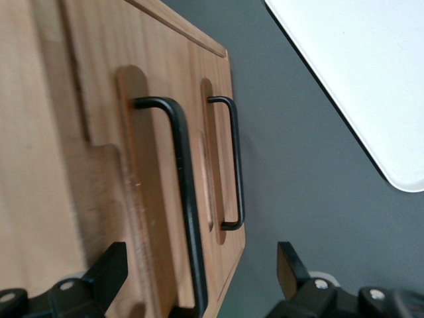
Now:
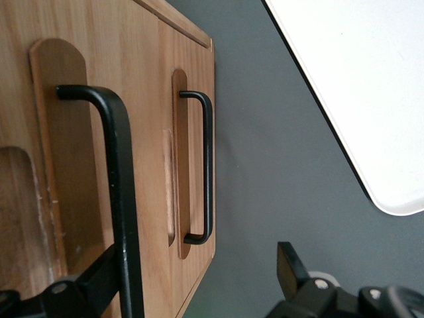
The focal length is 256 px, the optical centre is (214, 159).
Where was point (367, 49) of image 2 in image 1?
[368, 43]
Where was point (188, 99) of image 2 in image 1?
[214, 104]
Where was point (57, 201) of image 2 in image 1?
[139, 184]
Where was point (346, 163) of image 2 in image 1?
[360, 148]
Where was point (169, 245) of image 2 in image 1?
[210, 231]
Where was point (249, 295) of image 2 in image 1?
hidden
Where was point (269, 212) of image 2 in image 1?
[293, 201]
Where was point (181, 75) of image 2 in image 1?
[207, 83]
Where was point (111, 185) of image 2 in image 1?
[179, 168]
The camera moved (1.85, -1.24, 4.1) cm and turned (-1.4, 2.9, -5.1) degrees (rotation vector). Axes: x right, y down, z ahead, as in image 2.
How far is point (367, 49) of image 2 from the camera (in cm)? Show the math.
In image 1: (368, 43)
Lens distortion: small
Corrected for the turn = (368, 43) rotated by (1.4, -2.9, 5.1) degrees = (362, 52)
Disparity in x = 362 − 367 = -5 px, too small to triangulate
Depth ≈ 31.7 cm
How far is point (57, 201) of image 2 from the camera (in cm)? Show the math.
In image 1: (139, 184)
Lens distortion: small
Corrected for the turn = (139, 184) rotated by (1.4, -2.9, 5.1) degrees = (123, 171)
Disparity in x = 123 − 57 = 66 px
Pixels from centre = 123 − 214 = -91 px
Depth = (focal length × move right − pixels from centre × move ahead) / disparity = (256 × 1.85 − (-91) × 4.1) / 66 = (473.6 − (-373.1)) / 66 = 846.7 / 66 = 12.8 cm
